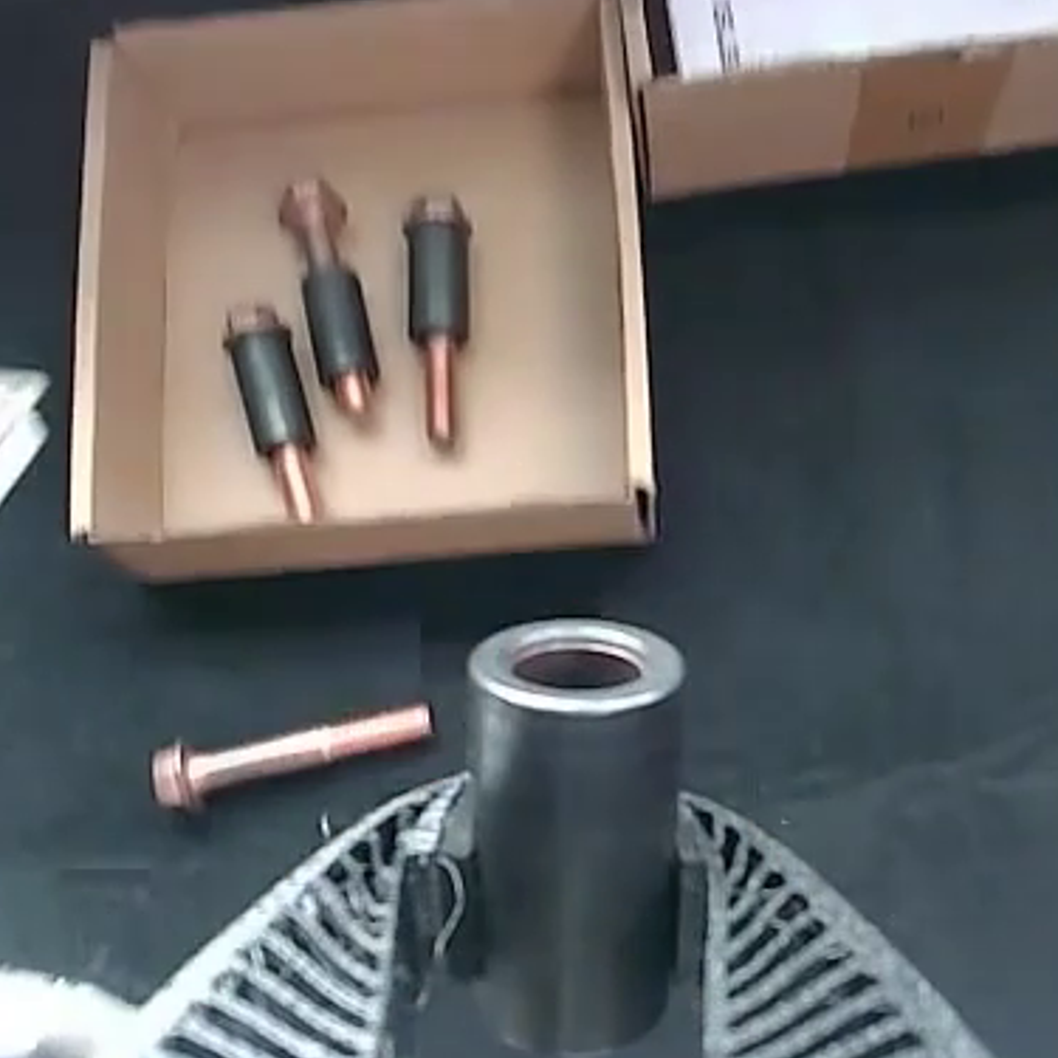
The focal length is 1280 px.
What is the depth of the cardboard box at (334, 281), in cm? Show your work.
Actual size ≈ 16.0 cm
Endpoints: (77, 292), (640, 270)
Apparent size = √((640 − 77)² + (292 − 270)²) = 563 px
Depth = focal length × actual size ÷ apparent size = 1280 × 16.0 ÷ 563 = 36.4 cm
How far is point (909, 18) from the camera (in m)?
0.364
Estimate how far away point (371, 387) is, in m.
0.383
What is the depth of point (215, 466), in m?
0.385
